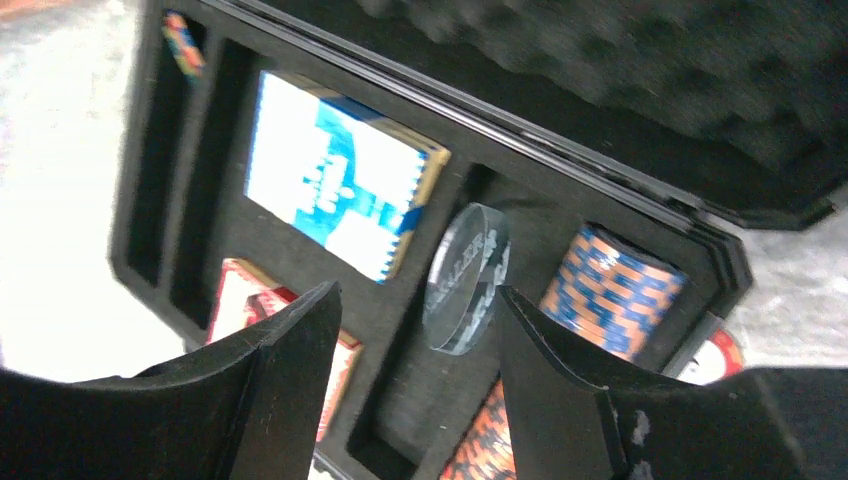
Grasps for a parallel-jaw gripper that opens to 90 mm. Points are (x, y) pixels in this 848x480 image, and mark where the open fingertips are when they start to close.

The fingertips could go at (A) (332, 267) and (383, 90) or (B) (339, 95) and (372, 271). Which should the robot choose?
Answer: A

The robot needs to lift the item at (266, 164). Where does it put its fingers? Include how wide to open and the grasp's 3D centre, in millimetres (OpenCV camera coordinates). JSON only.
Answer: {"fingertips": [[307, 251], [368, 81]], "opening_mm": 89, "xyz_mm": [-46, -31, 205]}

